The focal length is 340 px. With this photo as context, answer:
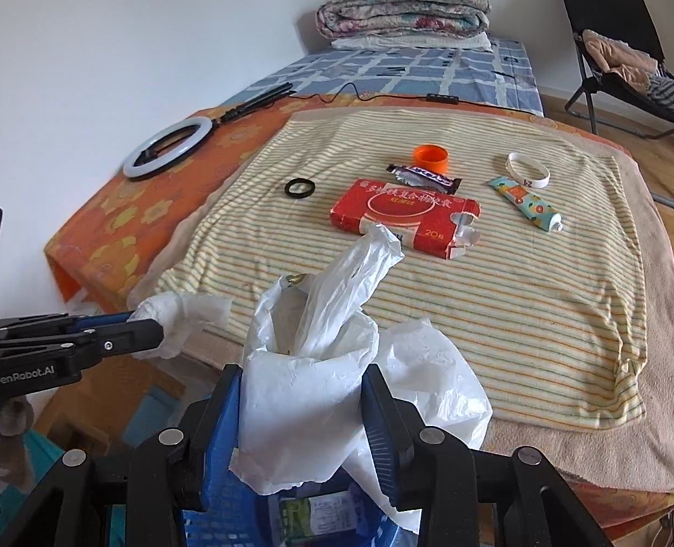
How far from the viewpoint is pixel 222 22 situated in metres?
0.886

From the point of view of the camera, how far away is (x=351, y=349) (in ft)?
0.382

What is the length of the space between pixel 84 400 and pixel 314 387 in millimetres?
851

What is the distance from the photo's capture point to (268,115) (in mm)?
707

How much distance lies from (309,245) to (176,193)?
0.339 m

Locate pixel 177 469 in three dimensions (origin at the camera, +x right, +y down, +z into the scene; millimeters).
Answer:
(-36, 45, 61)

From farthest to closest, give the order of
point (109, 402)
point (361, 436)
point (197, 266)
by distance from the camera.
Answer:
1. point (109, 402)
2. point (197, 266)
3. point (361, 436)

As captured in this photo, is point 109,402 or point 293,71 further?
point 293,71

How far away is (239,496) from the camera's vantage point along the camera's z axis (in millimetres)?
388

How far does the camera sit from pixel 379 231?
134 millimetres

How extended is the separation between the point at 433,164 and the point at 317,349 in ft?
1.127

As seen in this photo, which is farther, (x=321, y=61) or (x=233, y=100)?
(x=321, y=61)

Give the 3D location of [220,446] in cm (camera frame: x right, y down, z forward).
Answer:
(-2.9, 4.5, 7.5)

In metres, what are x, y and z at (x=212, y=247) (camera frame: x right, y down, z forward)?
(-0.148, -0.031, 0.380)

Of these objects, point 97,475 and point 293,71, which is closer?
point 97,475

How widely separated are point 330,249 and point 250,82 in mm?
1077

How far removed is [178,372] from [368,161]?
1.848 feet

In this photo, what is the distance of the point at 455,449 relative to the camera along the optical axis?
0.225 ft

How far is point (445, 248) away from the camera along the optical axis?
30.6cm

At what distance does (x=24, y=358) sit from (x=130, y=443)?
58.6 cm

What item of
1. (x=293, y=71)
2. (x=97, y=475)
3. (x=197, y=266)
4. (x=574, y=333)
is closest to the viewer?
(x=97, y=475)

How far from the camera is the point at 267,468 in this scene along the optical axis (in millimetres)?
100

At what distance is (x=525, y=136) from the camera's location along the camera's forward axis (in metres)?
0.446
